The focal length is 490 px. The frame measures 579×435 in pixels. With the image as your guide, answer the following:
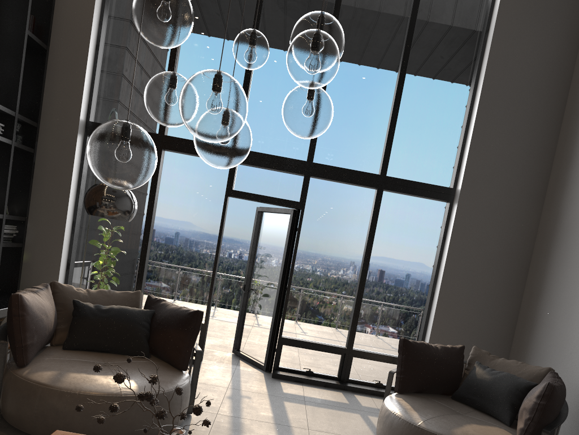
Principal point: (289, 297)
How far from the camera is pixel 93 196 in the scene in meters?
2.99

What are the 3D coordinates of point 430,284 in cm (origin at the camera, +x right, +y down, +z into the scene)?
(168, -17, 591)

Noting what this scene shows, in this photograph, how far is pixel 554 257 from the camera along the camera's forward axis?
514cm

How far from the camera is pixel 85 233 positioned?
19.1 ft

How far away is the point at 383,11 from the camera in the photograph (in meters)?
5.60

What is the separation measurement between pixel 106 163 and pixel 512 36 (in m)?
5.37

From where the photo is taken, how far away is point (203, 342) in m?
5.85

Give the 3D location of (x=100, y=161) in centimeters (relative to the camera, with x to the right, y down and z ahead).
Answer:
(-63, -46, 165)

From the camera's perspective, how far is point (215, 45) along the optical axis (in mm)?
5617

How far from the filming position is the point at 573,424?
437cm

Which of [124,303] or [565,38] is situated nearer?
[124,303]

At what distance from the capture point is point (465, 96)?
5700mm

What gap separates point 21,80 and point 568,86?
5762 mm

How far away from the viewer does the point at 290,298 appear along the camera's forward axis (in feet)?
19.4

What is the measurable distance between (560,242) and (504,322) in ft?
3.58

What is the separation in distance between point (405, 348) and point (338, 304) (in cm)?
154

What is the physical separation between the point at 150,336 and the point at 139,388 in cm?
83

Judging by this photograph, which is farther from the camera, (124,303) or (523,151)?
(523,151)

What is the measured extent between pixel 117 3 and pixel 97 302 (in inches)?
142

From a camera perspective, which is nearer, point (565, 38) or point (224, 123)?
point (224, 123)

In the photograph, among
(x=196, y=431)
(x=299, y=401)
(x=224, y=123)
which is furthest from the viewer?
(x=299, y=401)

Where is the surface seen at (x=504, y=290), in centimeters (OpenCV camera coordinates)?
(245, -9, 566)

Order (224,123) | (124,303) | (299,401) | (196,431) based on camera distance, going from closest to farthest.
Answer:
(224,123)
(196,431)
(124,303)
(299,401)
